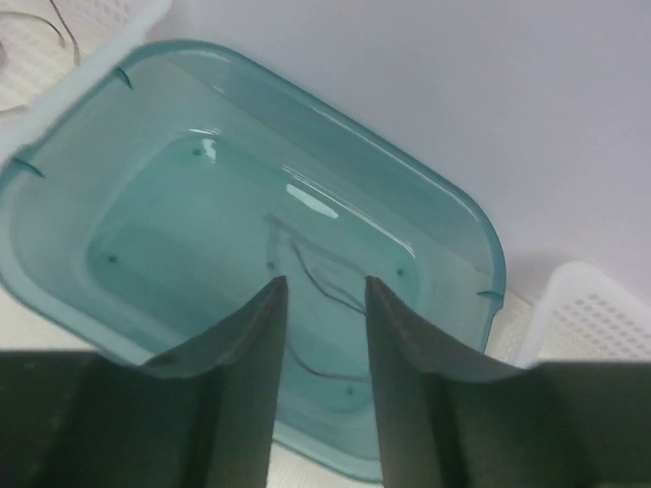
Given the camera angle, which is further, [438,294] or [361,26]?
[438,294]

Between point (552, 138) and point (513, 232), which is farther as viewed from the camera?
point (513, 232)

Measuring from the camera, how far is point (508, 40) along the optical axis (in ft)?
0.784

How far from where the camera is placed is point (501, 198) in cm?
34.1

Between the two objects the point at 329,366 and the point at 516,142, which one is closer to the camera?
the point at 516,142

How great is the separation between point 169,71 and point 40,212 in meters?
0.162

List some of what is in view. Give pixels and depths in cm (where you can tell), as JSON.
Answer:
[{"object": "teal bin", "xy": [448, 219], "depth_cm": 37.5}, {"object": "thin wire", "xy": [313, 286]}]

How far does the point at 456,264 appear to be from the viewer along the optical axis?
0.382 m

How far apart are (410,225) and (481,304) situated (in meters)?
0.102

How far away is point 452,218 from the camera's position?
0.372 meters

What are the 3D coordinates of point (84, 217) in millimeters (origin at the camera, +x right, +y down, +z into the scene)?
(-198, -27, 323)

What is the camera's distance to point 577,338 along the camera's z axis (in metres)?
0.395

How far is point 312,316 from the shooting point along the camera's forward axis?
370 mm

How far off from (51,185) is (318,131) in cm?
21.8

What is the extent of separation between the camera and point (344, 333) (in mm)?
372

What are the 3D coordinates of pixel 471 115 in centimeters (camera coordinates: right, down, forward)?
(10.7, -9.9, 29.2)

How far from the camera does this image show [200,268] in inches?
14.13

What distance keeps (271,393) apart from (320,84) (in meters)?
0.291
